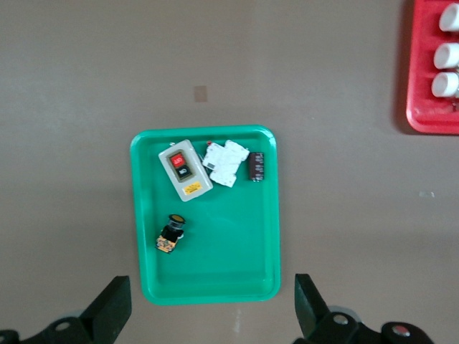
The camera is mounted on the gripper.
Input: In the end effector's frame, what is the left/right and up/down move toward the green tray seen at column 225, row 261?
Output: It's 0.3 cm left and 14.1 cm down.
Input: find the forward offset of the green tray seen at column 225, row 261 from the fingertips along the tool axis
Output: The green tray seen at column 225, row 261: 37.2 cm.
